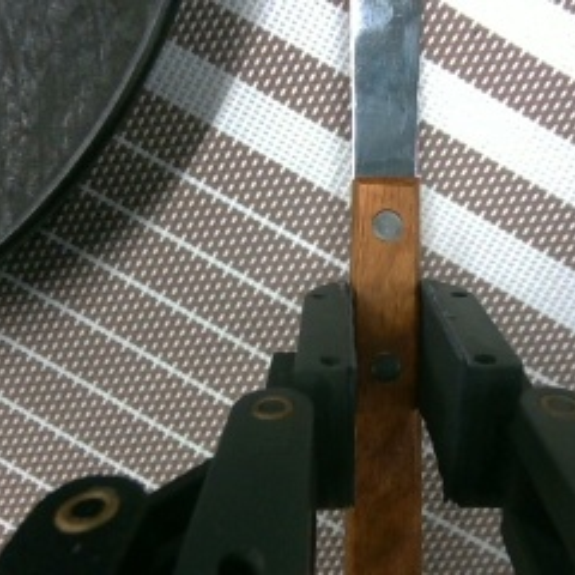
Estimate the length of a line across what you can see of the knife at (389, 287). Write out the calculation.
Real span ≈ 1.2 cm
Edge pixels: (353, 287), (418, 287)
Apparent span = 418 − 353 = 65 px
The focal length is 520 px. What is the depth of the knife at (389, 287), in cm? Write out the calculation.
Distance = focal length × real span / apparent span = 520 × 1.2 / 65 = 9.6 cm
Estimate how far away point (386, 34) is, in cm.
9.4
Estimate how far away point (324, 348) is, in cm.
7.5
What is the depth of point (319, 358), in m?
0.072
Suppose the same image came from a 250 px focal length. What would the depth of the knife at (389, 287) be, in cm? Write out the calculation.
Distance = focal length × real span / apparent span = 250 × 1.2 / 65 = 4.6 cm
